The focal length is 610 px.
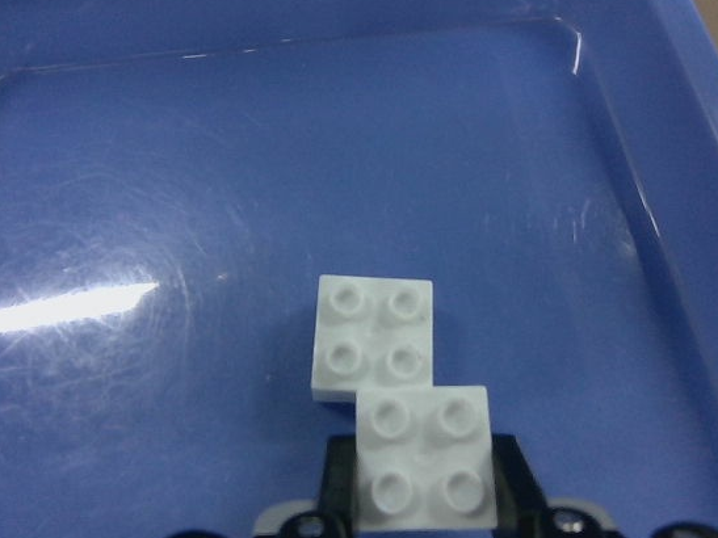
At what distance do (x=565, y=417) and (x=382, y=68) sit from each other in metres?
0.137

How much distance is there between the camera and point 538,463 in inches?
6.84

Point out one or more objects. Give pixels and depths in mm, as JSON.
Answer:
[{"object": "held block", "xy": [423, 455], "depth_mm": 145}, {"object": "resting block", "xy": [372, 343], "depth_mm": 166}]

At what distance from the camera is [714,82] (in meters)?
0.185

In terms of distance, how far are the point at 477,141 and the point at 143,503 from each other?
0.507ft

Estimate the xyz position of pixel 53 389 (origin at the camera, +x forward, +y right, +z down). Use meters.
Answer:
(0.179, -0.088, 0.035)

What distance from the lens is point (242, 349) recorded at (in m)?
0.185

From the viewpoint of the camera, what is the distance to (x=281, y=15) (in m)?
0.219

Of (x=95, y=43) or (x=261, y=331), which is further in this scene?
(x=95, y=43)

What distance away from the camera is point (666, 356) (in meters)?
0.186

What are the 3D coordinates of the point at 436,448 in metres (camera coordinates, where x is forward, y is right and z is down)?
(0.146, 0.018, 0.042)

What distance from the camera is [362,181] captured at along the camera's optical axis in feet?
0.679

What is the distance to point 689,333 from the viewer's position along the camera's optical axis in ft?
0.613

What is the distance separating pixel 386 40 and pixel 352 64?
0.018 m

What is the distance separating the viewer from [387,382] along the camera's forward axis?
163mm

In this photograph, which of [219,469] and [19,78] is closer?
[219,469]

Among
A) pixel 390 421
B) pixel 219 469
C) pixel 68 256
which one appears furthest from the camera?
pixel 68 256

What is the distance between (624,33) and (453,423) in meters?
0.153
